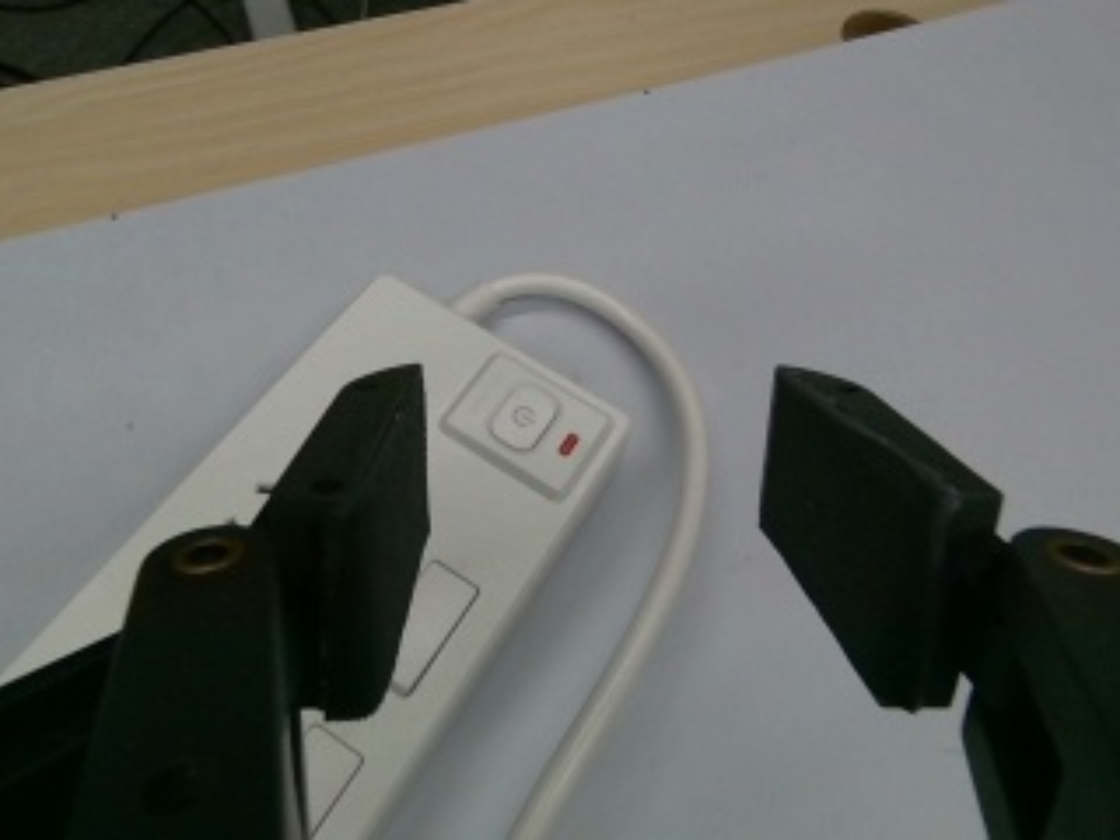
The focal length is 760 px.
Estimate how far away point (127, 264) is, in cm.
24.0
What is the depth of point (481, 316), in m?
0.240
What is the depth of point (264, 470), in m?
0.189
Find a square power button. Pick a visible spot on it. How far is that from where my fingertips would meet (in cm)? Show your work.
Where the fingertips would meet: pixel (611, 470), depth ≈ 11.4 cm
Square power button: pixel (516, 418), depth ≈ 19.9 cm
Forward = object depth − fingertip depth = 19.9 − 11.4 = 8.5 cm
Right of the fingertips ≈ -1.7 cm
Down from the fingertips ≈ -0.8 cm
Straight-line distance = √(forward² + right² + down²) = √(8.5² + (-1.7)² + (-0.8)²) = 8.7 cm
